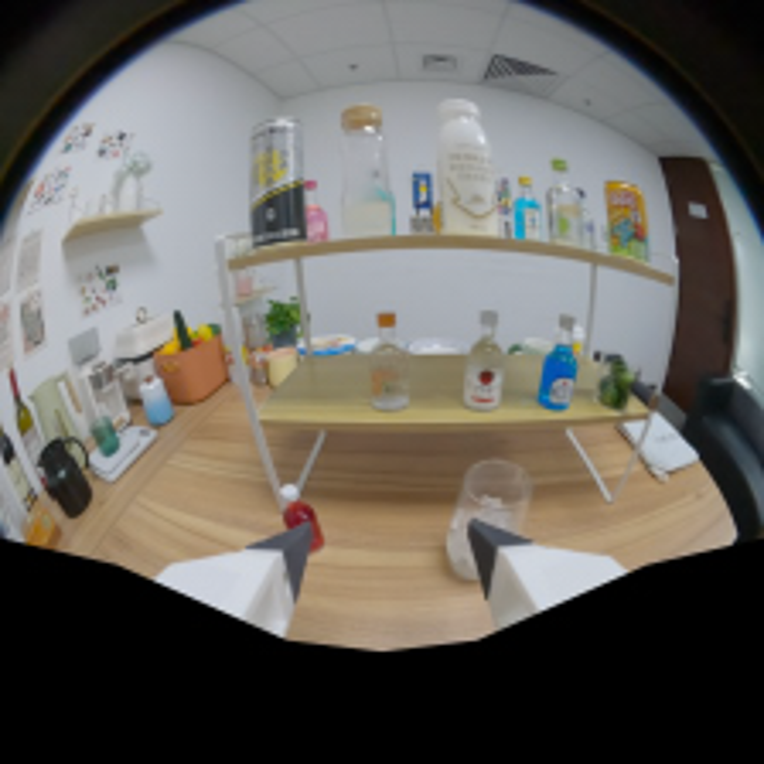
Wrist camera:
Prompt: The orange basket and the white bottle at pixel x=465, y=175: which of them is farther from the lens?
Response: It's the orange basket.

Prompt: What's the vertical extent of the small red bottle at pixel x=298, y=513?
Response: Its top is 98 mm up.

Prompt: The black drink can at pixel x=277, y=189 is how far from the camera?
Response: Its depth is about 212 mm.

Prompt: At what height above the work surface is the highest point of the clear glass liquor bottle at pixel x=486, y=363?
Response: It reaches 250 mm.

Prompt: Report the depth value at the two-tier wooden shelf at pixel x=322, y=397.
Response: Around 344 mm.

